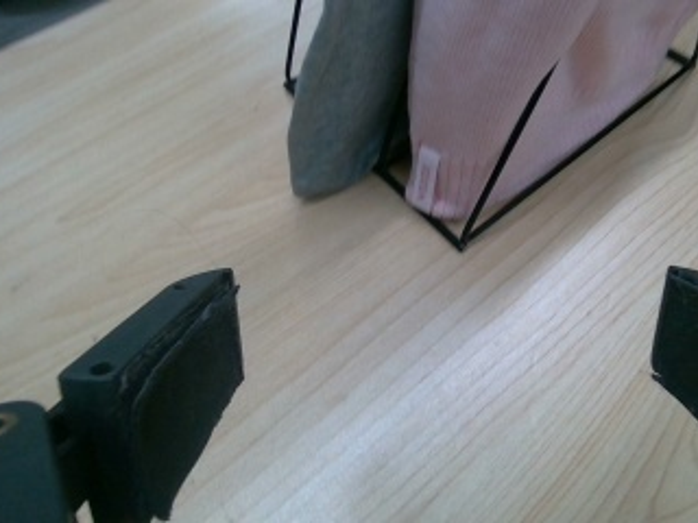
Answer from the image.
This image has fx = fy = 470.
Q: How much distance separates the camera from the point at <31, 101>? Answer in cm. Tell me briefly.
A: Seen from the camera, the point at <31, 101> lies at a depth of 32.8cm.
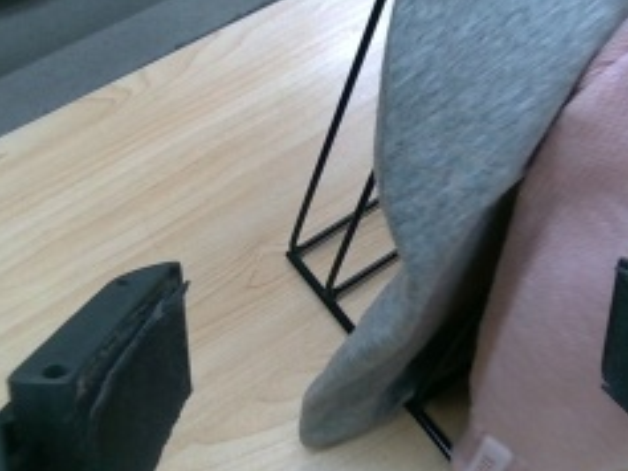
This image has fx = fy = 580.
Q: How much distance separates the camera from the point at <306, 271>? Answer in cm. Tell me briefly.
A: Seen from the camera, the point at <306, 271> lies at a depth of 26.8cm.
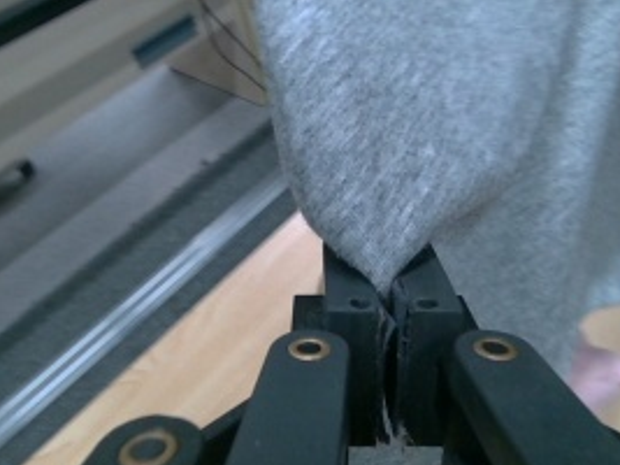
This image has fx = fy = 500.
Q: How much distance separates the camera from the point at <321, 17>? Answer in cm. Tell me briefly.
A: Seen from the camera, the point at <321, 17> lies at a depth of 8.3cm.
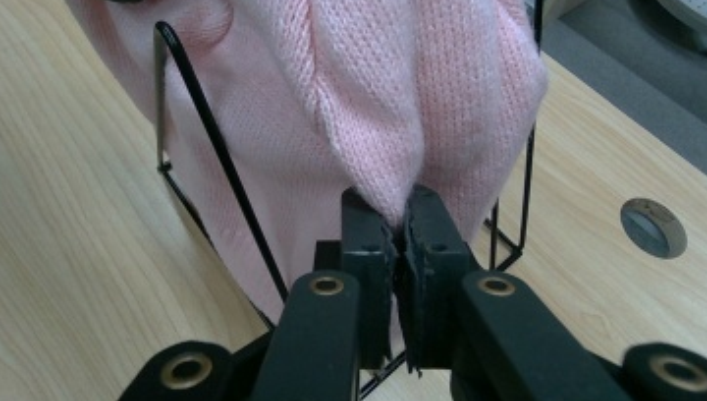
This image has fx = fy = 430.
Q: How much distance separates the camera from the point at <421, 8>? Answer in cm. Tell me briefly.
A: Seen from the camera, the point at <421, 8> lies at a depth of 9.1cm.
